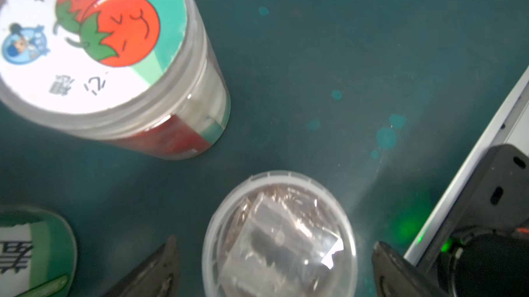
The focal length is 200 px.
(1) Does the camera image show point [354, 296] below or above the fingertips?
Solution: below
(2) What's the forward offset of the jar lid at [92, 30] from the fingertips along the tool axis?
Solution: ~1.0 in
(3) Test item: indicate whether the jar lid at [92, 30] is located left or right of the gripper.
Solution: left
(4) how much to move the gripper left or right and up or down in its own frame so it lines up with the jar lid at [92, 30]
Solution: 2.9 in to the left / 3.5 in up
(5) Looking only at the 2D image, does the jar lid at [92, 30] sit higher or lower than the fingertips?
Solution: higher
